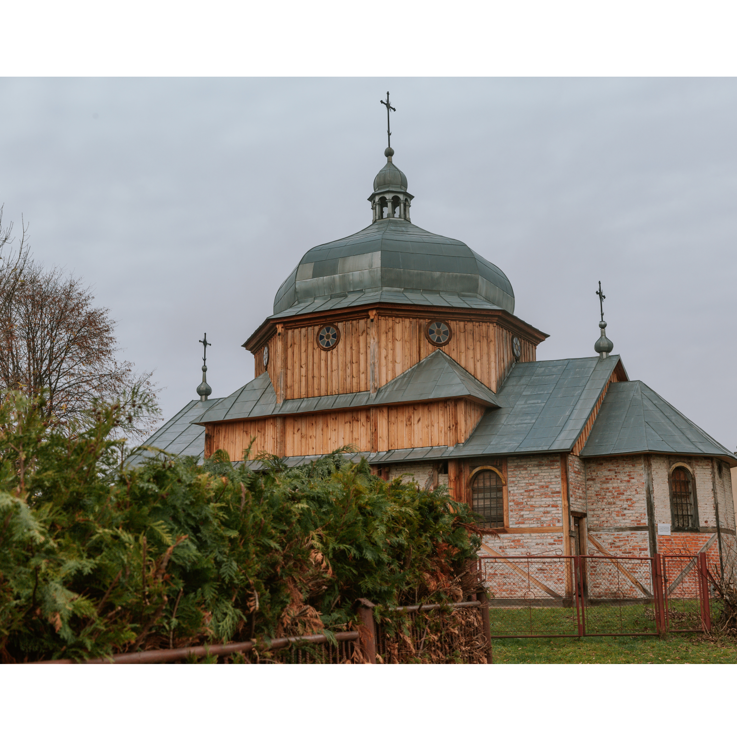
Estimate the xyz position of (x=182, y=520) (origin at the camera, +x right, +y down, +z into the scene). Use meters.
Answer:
(-0.74, 0.60, 3.33)

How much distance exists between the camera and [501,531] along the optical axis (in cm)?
2179

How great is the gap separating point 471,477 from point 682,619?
8065mm

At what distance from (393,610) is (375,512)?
0.68 metres

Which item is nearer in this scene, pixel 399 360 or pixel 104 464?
pixel 104 464

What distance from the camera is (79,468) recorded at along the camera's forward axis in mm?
2978

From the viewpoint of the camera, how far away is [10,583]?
8.30ft

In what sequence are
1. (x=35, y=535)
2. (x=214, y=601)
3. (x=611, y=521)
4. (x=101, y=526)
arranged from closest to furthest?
(x=35, y=535), (x=101, y=526), (x=214, y=601), (x=611, y=521)

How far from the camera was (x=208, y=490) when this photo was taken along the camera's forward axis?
3541 mm

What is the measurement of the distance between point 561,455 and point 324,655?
18.3m

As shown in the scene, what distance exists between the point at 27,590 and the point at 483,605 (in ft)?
17.5

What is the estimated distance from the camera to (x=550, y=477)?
859 inches

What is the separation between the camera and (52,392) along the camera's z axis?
3.28 meters

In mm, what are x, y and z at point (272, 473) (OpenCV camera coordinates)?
(-474, 518, 4157)

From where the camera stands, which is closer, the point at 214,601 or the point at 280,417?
the point at 214,601

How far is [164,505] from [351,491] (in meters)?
1.93

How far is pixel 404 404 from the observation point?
23527 millimetres

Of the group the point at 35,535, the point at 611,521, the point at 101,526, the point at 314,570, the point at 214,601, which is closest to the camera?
the point at 35,535

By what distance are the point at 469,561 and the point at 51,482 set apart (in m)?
4.70

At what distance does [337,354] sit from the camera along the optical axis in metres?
25.0

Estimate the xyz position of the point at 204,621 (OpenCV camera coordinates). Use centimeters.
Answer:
(-65, 100, 331)

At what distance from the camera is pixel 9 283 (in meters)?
21.8

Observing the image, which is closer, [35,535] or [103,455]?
[35,535]
